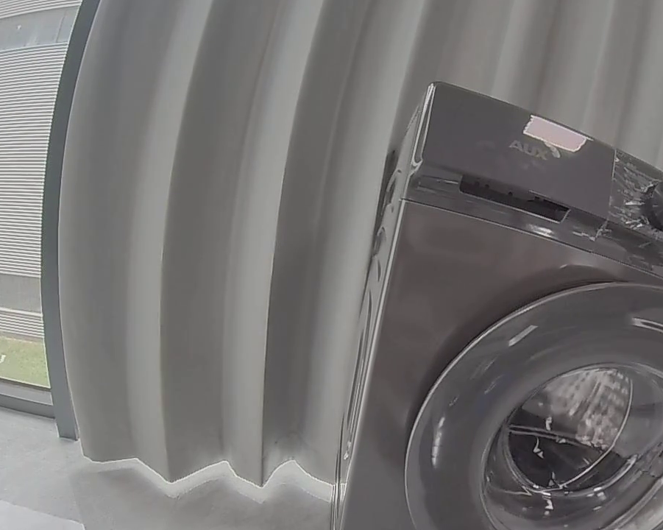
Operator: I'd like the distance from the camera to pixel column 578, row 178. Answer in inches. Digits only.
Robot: 13.7
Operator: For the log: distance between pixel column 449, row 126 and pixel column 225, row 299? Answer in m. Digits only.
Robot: 0.617
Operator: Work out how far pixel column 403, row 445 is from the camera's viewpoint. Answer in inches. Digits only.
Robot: 16.0
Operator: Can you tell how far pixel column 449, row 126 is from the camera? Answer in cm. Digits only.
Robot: 35.6
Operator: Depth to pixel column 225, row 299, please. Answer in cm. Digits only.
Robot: 83.4
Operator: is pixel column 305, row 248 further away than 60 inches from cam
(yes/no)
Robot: No.
